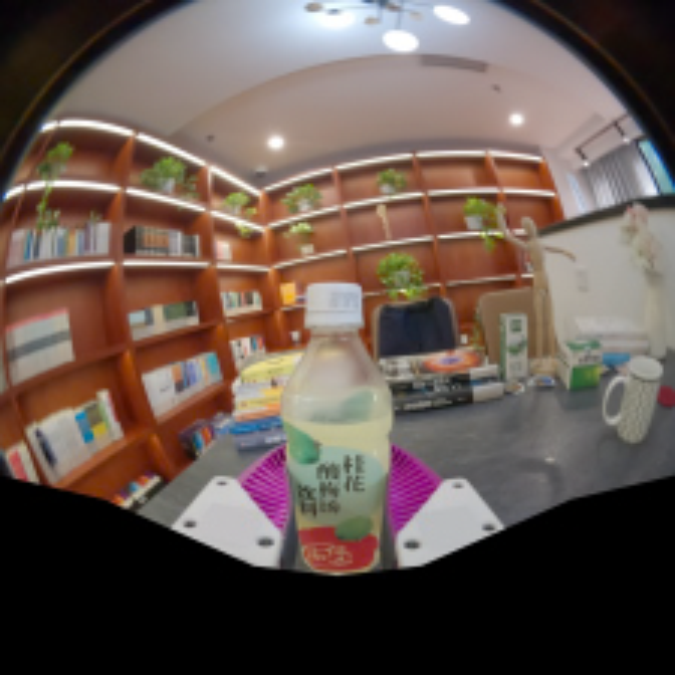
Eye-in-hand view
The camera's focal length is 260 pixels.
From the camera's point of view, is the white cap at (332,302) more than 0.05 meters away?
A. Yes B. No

A

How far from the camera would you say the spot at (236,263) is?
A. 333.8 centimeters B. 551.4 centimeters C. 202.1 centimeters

C

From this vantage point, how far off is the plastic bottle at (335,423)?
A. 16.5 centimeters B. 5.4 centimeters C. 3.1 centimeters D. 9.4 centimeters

D

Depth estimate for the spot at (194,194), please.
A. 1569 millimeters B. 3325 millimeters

A

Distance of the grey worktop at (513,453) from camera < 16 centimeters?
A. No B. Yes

A

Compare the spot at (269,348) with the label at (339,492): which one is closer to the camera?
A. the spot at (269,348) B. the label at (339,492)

B

